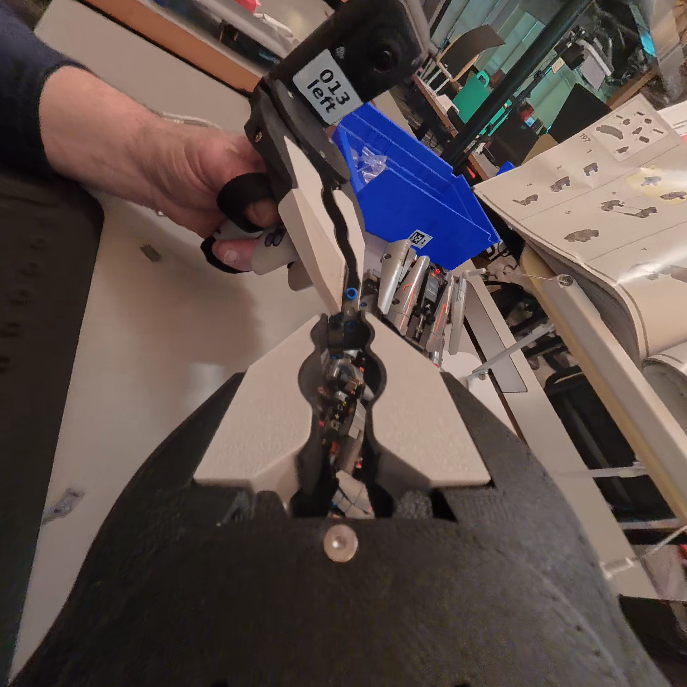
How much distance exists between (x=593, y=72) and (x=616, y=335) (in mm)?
2371

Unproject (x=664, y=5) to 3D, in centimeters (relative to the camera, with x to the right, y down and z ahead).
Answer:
(417.2, -439.0, 374.4)

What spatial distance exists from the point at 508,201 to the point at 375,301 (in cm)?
19.8

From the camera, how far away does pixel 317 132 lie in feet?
0.651

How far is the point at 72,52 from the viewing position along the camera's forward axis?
316mm

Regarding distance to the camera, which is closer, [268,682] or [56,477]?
[268,682]

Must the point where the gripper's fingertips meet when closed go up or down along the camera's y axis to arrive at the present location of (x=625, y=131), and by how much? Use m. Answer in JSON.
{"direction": "up", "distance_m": 0.219}

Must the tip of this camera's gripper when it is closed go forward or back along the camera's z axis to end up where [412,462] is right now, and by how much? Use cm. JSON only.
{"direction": "back", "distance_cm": 8.6}

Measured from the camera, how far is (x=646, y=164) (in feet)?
1.005

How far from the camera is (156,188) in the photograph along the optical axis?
0.680 feet

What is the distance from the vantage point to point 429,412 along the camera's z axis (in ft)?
0.262

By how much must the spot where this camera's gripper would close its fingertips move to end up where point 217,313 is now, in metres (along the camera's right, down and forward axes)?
(-0.113, -0.011, 0.105)

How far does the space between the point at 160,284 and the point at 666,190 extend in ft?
1.618

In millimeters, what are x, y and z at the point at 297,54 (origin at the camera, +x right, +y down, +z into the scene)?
(-28, -179, 179)

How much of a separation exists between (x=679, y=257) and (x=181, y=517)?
37.9cm

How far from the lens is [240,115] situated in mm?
443

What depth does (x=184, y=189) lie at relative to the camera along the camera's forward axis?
19.5cm

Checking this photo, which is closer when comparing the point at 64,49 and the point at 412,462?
the point at 412,462

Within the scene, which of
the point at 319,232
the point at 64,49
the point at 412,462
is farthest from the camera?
the point at 64,49

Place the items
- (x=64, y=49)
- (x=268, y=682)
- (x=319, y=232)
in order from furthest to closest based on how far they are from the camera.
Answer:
(x=64, y=49), (x=319, y=232), (x=268, y=682)

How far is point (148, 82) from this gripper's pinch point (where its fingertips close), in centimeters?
44.8

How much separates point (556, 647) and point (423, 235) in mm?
529

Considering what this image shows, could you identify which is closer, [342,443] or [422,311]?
[342,443]

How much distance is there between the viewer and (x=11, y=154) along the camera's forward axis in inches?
7.72

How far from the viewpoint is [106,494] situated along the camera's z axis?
0.163m

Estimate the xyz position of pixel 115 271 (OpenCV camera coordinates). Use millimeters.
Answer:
(-179, -56, 227)

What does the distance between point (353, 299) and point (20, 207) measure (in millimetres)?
237
